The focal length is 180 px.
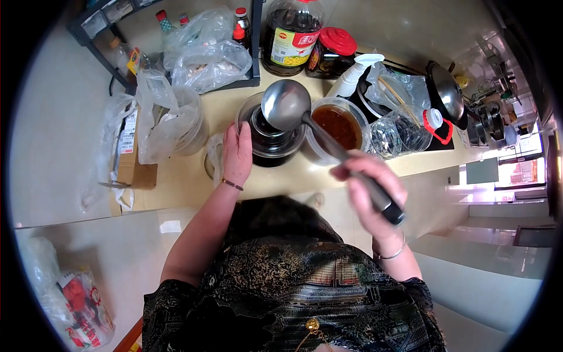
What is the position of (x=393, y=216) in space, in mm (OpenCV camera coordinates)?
(116, 42, 166)

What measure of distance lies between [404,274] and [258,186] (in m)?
0.428

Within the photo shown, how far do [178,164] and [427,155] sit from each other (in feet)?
3.358

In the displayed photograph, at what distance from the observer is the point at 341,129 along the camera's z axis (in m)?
0.465

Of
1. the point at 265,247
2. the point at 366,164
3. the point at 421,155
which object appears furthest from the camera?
the point at 421,155

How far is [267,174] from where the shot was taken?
524 millimetres

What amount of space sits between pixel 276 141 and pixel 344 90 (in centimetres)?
29.6

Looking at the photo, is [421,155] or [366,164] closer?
[366,164]

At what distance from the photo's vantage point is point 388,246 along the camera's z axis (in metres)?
0.222

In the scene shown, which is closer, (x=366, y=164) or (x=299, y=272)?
(x=366, y=164)

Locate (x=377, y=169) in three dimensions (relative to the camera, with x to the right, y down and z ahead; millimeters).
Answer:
(97, -8, 173)

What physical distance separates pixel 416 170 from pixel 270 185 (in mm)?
616

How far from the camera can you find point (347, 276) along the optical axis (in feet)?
0.671

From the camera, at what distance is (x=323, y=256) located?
0.762 ft

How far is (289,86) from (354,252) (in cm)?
28.5

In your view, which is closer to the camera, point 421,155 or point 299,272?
point 299,272

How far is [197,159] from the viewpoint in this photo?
494 millimetres

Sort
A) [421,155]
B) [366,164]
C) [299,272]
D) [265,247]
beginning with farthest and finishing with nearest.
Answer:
[421,155], [265,247], [299,272], [366,164]

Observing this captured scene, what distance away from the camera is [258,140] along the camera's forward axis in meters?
0.359

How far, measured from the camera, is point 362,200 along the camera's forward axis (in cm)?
18.1

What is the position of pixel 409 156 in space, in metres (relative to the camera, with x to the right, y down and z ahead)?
(0.531, -0.086, 0.636)

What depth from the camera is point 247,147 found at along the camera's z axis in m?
0.318

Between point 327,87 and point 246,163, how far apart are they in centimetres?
45.2
